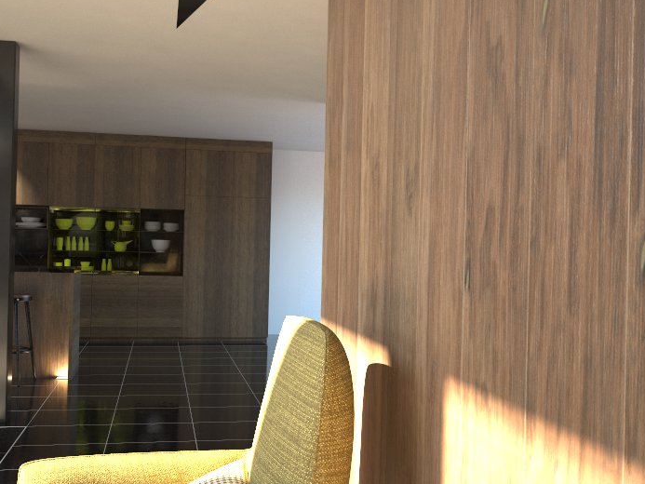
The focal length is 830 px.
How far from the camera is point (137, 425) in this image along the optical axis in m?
5.85

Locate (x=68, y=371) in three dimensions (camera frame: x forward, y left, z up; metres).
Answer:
(7.72, 2.36, -1.21)

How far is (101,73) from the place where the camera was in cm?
691

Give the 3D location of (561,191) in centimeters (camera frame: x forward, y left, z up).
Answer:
(125, -36, 8)

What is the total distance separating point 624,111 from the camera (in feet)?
3.55

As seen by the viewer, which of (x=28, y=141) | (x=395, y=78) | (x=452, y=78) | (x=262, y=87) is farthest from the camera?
(x=28, y=141)

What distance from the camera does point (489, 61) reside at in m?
1.54

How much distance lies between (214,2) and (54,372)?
4.45m

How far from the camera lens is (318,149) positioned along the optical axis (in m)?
11.9

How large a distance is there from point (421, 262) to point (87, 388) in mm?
5969

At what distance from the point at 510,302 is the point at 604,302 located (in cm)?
31

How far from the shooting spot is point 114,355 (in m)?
9.48

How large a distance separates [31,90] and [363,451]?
6.45 m

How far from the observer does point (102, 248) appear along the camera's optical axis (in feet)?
36.5

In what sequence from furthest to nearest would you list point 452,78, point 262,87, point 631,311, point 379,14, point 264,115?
point 264,115
point 262,87
point 379,14
point 452,78
point 631,311

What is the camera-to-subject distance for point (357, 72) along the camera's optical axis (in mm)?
2597

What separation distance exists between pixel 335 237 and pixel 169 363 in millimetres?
6412

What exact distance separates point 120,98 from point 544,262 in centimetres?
732

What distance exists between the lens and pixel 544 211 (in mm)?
1302

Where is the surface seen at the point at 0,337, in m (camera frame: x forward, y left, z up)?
(5.86, 2.26, -0.67)

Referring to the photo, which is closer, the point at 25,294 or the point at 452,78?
the point at 452,78

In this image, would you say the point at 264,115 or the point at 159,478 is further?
the point at 264,115

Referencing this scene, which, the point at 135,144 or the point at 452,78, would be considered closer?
the point at 452,78
